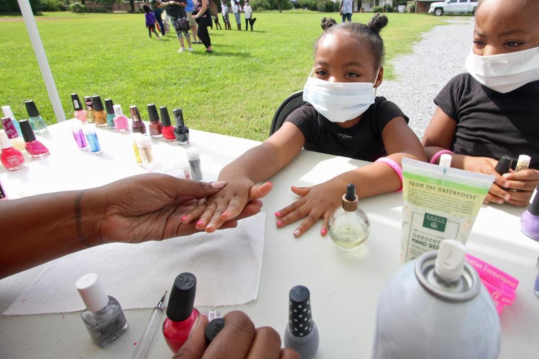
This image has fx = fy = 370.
Operator: How far apart, point to point, are the white face mask located at 512,67 and the white paper towel located at 156,270 in centimetres? Just the number.
Robot: 59.4
Operator: Is the clear nail polish bottle located at 101,311 small enough across to fit a 2 cm opening?
Robot: no
Operator: What is the true length of the white paper towel, not its size in pixels in centimetres? Just the number.
Robot: 28.7
Operator: Along its longest axis, how long is the clear nail polish bottle located at 101,311 in centimetres? Just the number.
Robot: 6.5
Operator: So how long's the nail polish bottle located at 180,311 in centimetres? Just the number.
Robot: 6.5
Operator: The nail polish bottle located at 180,311 width in centimetres? Just the number.
Robot: 2.7
